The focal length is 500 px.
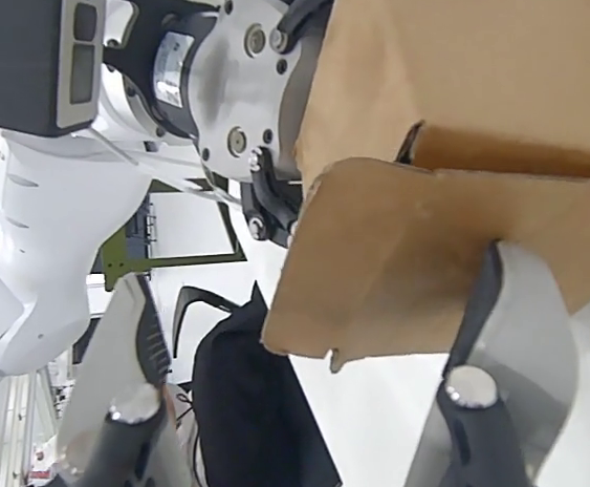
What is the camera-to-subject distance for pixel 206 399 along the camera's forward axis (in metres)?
0.791

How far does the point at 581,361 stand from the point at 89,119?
0.185 m

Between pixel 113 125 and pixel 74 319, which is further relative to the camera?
pixel 74 319

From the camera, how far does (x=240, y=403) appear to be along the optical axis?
790mm

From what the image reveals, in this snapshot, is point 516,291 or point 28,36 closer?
point 516,291

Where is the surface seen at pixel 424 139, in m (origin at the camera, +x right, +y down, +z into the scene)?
(0.025, -0.021, 0.097)

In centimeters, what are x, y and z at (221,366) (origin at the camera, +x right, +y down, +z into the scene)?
(-11.8, 18.6, 77.6)

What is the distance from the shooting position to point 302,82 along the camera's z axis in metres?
0.172

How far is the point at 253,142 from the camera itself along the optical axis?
0.608 ft

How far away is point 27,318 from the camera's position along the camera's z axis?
1.425 ft

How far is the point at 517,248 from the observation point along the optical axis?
111 millimetres

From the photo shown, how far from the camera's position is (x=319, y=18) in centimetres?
16.5

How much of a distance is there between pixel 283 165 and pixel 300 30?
0.044 meters

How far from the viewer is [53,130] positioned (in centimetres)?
13.1

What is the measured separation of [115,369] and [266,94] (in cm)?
11.3

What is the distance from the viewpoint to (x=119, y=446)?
0.077 metres

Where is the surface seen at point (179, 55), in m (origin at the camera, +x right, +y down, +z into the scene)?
(-0.046, -0.075, 0.201)

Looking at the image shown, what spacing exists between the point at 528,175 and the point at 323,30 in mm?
98

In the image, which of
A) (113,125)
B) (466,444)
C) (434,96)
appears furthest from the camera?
(113,125)

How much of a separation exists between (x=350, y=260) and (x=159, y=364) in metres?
0.045

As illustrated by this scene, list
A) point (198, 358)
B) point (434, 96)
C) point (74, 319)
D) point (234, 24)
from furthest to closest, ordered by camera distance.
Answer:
1. point (198, 358)
2. point (74, 319)
3. point (234, 24)
4. point (434, 96)

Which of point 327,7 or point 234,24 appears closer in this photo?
point 327,7

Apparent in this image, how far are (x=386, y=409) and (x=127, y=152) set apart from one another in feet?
0.744
